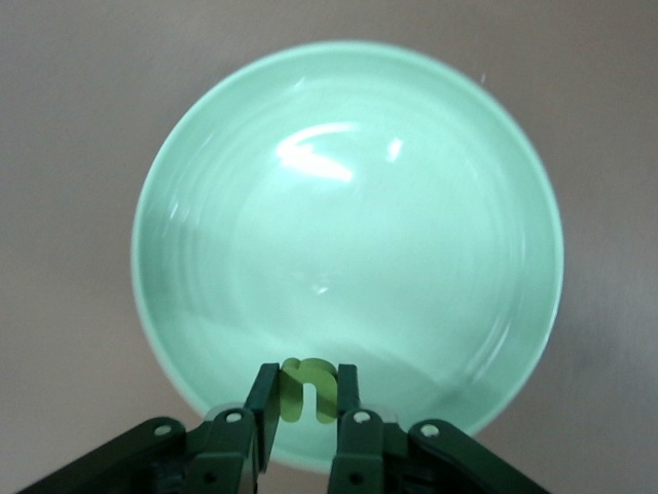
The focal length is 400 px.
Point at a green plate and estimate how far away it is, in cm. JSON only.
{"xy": [345, 206], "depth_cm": 20.2}
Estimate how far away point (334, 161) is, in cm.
20.0
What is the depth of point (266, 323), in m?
0.215
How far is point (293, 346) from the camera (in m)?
0.214
